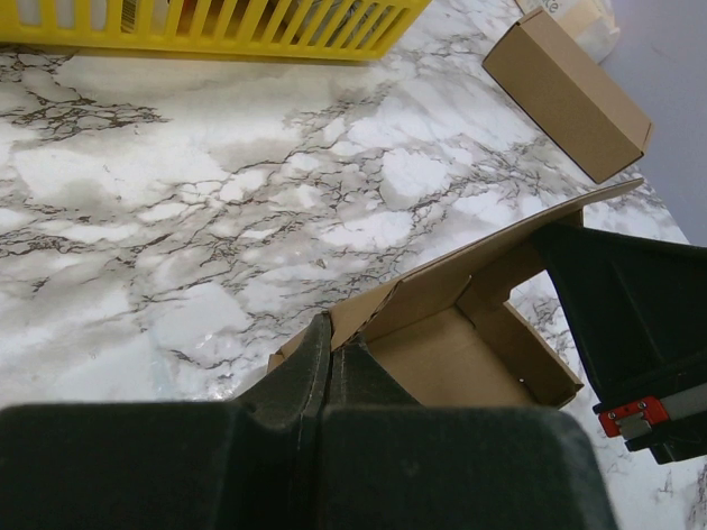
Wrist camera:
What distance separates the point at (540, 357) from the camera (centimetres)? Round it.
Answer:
22 cm
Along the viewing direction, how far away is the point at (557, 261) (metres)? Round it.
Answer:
0.19 m
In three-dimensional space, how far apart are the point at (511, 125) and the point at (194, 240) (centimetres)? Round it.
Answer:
34 cm
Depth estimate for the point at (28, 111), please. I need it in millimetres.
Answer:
212 mm
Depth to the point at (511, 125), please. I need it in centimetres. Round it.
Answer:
44 cm
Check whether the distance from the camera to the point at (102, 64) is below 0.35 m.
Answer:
yep
